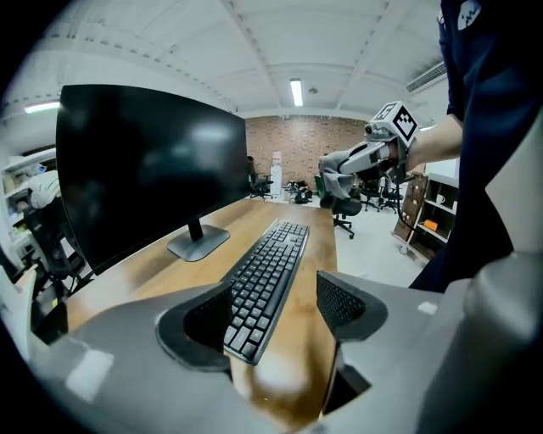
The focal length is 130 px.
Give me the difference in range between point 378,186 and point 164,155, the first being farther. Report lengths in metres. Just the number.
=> 2.5
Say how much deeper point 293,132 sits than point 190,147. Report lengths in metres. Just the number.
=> 3.2
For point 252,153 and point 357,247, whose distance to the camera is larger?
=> point 252,153
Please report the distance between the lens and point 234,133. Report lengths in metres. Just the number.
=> 0.5
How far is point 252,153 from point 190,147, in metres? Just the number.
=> 4.1
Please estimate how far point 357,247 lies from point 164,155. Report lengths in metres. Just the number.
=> 1.9
